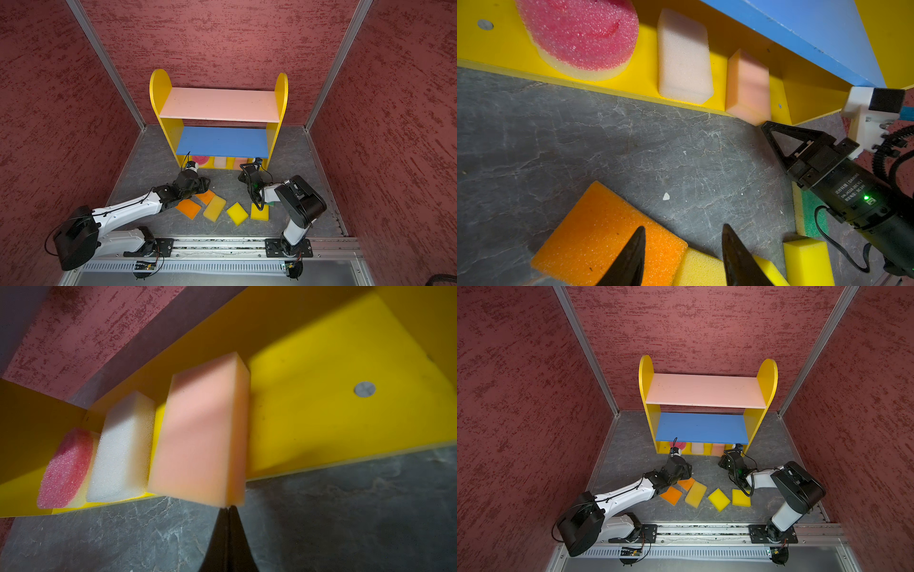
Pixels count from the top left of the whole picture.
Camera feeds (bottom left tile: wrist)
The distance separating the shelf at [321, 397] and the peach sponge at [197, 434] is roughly 0.086 metres.
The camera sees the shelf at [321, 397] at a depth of 0.105 metres.
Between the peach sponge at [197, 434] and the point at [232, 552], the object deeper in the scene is the peach sponge at [197, 434].
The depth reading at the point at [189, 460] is 0.110 metres.
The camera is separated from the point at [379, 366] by 0.094 metres.
